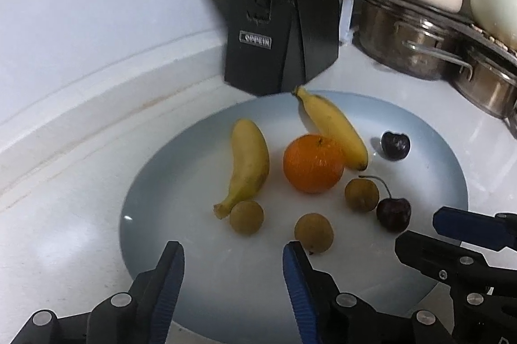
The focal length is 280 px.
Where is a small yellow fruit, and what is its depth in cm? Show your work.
Pixel: (248, 214)
Opposite edges: (234, 230), (259, 205)
Span in the image = √((259 − 234)² + (230 − 205)²) = 35 px
Actual span ≈ 2.4 cm
Depth = focal length × actual span / span in the image = 280 × 2.4 / 35 = 19.2 cm
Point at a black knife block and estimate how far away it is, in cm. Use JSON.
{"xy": [280, 46], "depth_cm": 26.3}
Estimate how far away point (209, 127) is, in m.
0.24
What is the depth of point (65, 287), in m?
0.16
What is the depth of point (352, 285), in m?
0.16
